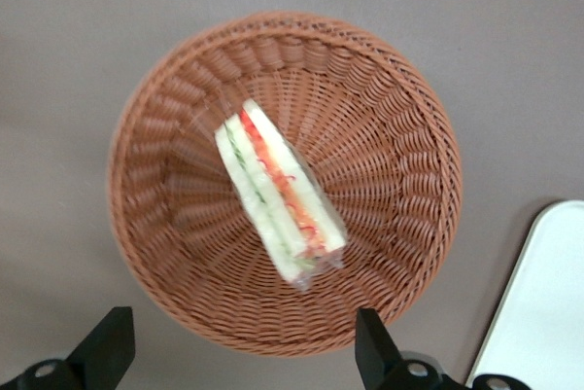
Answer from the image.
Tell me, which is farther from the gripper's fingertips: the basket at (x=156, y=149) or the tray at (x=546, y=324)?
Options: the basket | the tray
the tray
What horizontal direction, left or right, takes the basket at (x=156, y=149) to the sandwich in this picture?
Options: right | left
right
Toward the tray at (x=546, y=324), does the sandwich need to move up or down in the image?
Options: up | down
down
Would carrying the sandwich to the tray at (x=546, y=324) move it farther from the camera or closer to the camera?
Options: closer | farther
farther
